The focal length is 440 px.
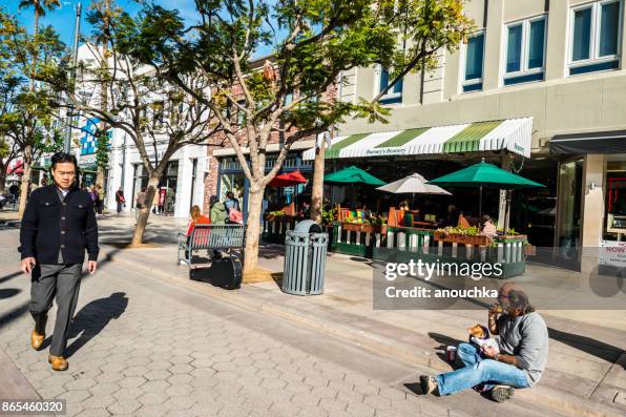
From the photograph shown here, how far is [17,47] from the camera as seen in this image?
12625mm

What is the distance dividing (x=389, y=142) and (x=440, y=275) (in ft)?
19.4

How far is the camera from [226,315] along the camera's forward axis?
6.34 metres

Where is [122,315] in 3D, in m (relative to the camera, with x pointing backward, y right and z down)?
(-6.00, -2.58, 1.45)

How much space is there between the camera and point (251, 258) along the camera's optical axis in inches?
340

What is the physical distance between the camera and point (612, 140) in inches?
384

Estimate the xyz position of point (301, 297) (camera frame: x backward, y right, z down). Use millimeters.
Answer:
(-7264, -182, 1469)

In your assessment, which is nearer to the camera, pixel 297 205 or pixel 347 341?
pixel 347 341

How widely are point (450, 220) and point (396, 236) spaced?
268 cm

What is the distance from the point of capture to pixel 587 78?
35.8 feet

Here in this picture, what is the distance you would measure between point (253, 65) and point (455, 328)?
1874 cm

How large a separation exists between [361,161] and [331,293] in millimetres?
9097

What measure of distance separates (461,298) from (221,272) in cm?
420

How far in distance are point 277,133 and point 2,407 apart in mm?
17410

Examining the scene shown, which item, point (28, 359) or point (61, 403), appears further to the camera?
point (28, 359)

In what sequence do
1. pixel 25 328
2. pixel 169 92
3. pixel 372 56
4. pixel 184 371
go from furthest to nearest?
pixel 169 92 > pixel 372 56 > pixel 25 328 > pixel 184 371

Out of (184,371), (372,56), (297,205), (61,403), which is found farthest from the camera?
(297,205)

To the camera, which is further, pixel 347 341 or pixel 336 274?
pixel 336 274

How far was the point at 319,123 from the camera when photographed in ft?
33.2

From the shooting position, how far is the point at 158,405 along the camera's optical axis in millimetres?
3506

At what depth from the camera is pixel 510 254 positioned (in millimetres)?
9694

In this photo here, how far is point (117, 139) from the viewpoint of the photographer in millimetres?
33333

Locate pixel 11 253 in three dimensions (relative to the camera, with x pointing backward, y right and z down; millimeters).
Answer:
(-10726, -7317, 1094)
